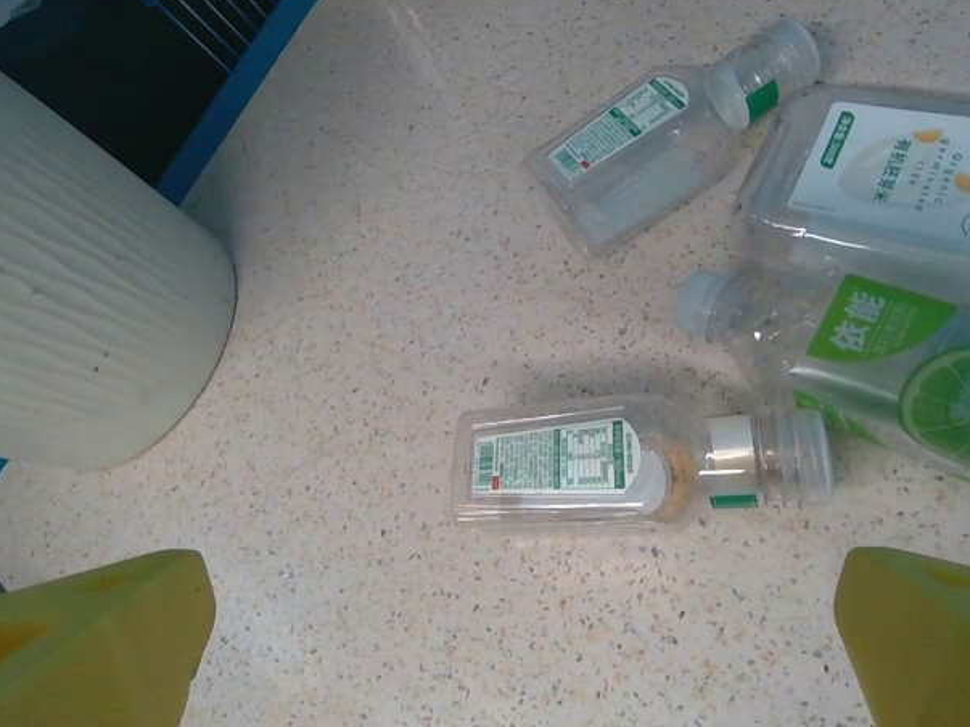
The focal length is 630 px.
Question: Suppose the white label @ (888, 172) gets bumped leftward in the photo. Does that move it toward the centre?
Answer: yes

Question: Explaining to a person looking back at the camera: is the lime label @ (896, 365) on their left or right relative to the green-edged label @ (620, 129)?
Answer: left

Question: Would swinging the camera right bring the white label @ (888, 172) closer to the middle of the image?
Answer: yes

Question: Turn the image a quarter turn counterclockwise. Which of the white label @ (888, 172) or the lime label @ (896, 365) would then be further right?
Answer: the lime label

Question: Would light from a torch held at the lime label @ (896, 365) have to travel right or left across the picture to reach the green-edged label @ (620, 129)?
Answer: left

